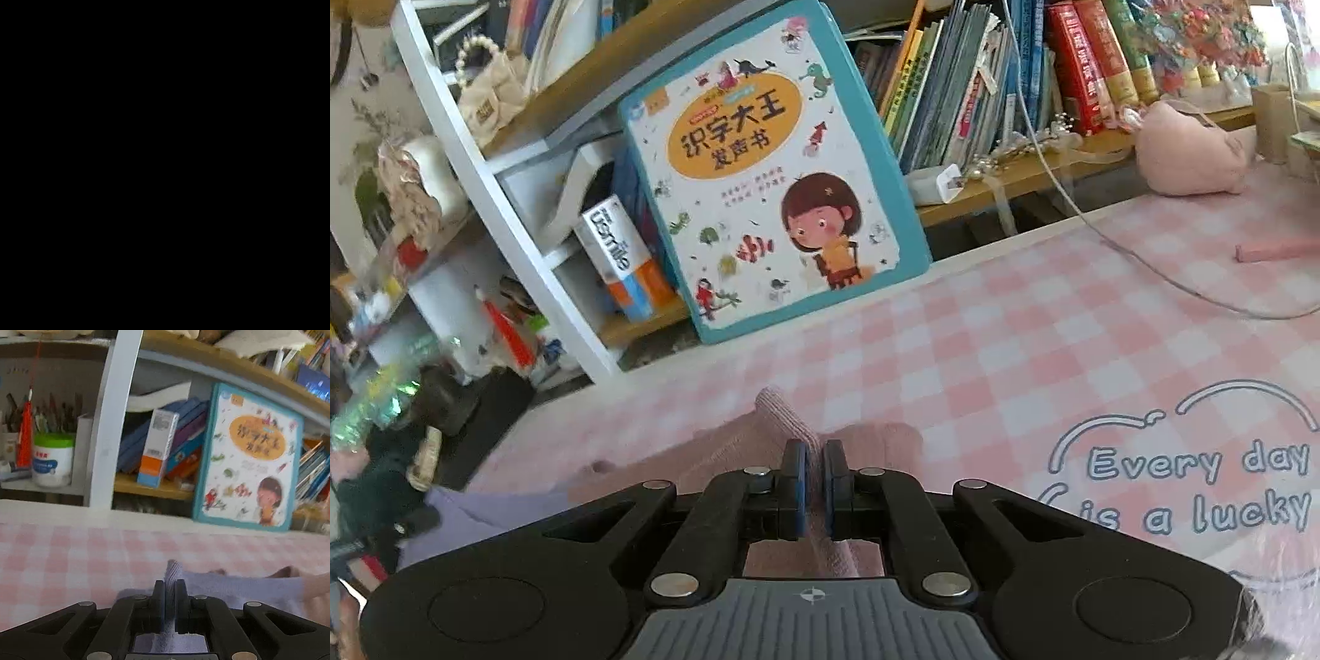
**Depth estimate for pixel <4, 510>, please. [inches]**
Approximately 13.7 inches.

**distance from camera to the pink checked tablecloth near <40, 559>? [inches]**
Roughly 10.4 inches.

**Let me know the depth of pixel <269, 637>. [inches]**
2.5 inches.

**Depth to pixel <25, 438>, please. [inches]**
About 15.2 inches from the camera.

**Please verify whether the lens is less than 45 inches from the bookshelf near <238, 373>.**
Yes

